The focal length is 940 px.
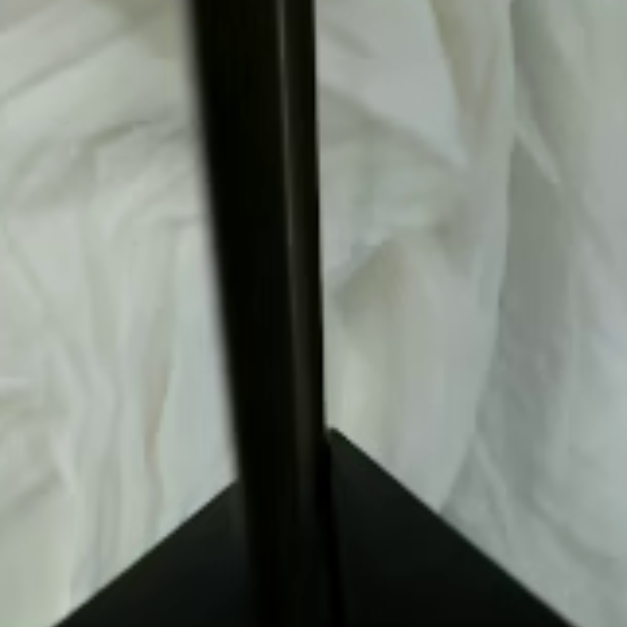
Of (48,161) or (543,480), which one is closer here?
(48,161)

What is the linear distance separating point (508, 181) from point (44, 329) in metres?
0.139

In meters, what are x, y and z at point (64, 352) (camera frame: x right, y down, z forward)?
(-0.055, 0.009, 0.206)

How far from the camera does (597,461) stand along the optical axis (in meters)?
0.294

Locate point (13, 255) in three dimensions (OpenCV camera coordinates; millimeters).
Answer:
(-65, -13, 202)

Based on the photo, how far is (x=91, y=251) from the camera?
205 millimetres

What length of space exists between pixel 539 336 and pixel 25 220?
0.160 meters

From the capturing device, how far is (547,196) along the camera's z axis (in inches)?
11.37

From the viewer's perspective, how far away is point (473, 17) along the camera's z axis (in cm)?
23.3

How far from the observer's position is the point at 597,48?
294 mm

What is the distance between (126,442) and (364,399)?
0.213ft

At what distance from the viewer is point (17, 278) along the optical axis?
202 millimetres

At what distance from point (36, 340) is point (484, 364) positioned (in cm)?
12.4

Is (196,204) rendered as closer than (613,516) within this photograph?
Yes

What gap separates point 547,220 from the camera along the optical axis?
289 millimetres

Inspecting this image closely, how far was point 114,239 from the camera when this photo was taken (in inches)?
8.12

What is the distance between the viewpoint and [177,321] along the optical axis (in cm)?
21.1

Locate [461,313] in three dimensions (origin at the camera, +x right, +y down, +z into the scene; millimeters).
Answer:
(39, 0, 251)

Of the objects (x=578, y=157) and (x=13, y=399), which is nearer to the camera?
(x=13, y=399)

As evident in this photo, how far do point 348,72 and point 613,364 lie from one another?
0.453 feet
